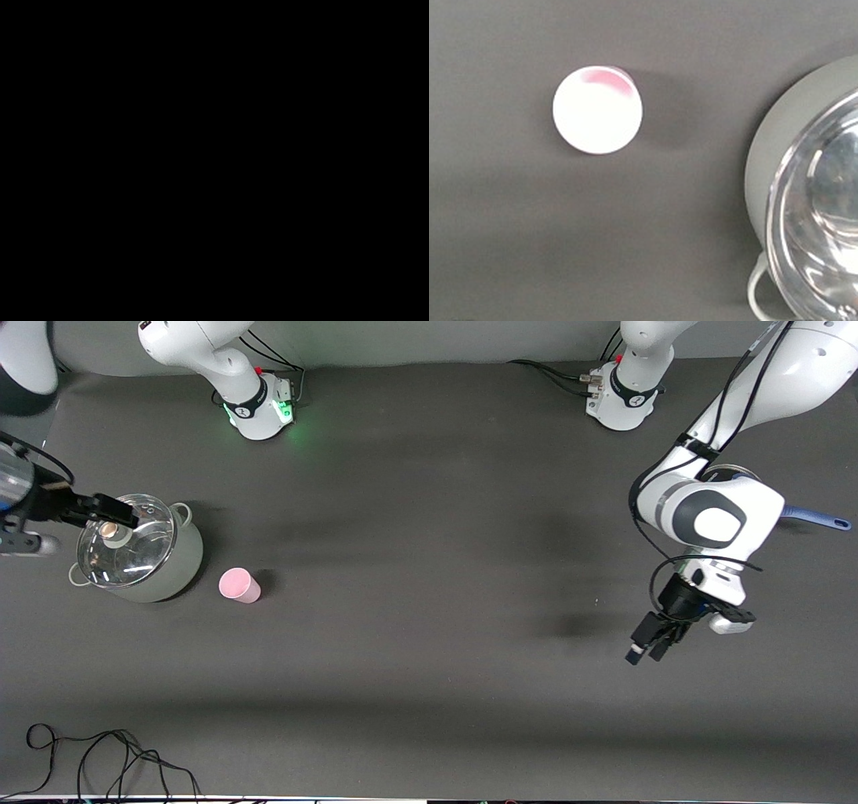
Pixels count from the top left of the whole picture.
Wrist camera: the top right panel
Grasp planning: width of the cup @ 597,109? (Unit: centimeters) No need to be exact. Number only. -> 8
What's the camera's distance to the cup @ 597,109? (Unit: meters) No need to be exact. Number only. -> 0.46
